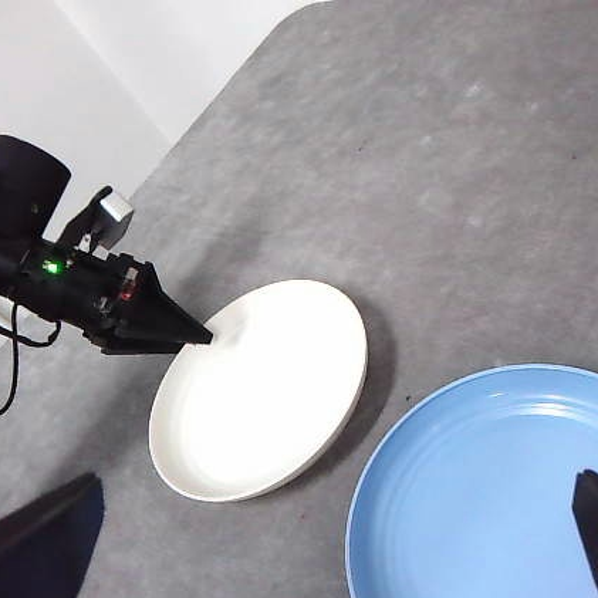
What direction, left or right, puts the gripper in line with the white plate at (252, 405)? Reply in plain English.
Easy: left.
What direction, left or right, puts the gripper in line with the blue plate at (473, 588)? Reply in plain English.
Easy: right.
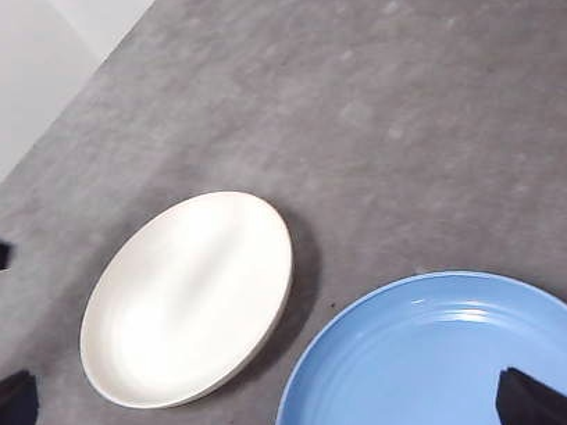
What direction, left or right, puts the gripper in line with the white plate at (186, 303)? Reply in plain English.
Easy: left.
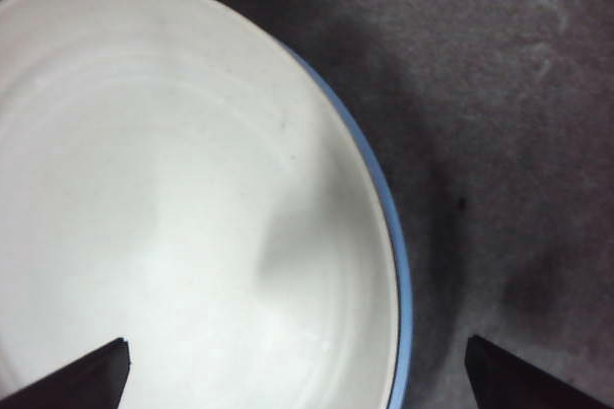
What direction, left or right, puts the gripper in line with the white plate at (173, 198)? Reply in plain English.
Easy: left.
